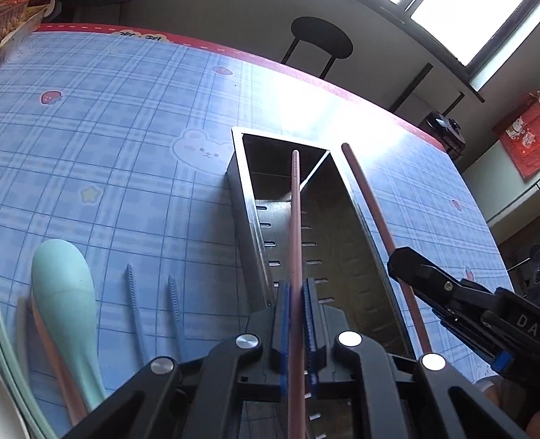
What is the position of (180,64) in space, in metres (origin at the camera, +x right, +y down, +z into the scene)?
(-0.121, -0.201, 0.298)

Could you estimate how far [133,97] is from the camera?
0.232 metres

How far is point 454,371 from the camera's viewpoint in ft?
0.179

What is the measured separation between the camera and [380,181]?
0.324 m

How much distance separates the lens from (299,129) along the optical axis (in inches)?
12.26

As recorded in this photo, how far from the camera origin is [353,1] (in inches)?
32.15

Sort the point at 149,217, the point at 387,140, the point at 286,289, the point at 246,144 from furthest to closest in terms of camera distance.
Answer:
the point at 387,140 > the point at 246,144 > the point at 149,217 > the point at 286,289

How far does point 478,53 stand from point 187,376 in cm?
194.6

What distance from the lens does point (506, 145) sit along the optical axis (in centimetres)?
120.2

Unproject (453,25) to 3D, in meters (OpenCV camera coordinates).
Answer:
(0.984, -1.096, 0.946)

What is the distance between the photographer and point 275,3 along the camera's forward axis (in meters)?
0.820

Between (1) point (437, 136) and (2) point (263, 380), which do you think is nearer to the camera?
(2) point (263, 380)

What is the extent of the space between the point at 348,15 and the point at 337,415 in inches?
49.88

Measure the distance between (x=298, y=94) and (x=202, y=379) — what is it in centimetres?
38.8

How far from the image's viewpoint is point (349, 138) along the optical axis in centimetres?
35.3

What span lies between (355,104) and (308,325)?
1.492 ft

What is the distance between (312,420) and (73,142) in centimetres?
27.3

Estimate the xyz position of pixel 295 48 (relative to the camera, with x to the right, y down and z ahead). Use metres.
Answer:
(0.093, -0.710, 0.960)

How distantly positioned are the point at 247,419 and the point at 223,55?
438 millimetres

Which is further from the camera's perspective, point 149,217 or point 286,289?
point 149,217

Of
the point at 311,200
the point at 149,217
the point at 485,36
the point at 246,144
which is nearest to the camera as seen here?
the point at 149,217

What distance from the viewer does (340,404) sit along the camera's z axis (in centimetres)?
14.8

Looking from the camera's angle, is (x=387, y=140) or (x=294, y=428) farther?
(x=387, y=140)
